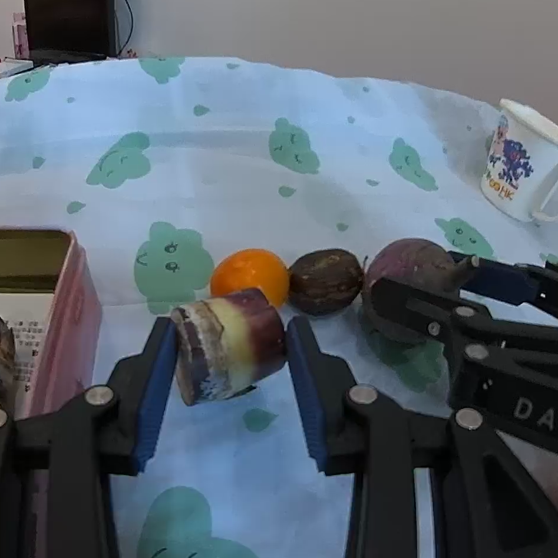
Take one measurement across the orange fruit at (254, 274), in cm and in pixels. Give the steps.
Real size: about 3.4 cm
Edge pixels: (216, 268), (289, 281)
Size in pixels = sqrt((289 - 216)^2 + (281 - 268)^2) = 74 px
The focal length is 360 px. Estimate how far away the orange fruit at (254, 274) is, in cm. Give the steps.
Depth = focal length * real size / size in pixels = 360 * 3.4 / 74 = 16.5 cm
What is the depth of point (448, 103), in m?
0.344
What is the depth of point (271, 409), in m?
0.138
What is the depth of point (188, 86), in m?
0.305
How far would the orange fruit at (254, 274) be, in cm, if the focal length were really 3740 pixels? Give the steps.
Depth = focal length * real size / size in pixels = 3740 * 3.4 / 74 = 171.8 cm
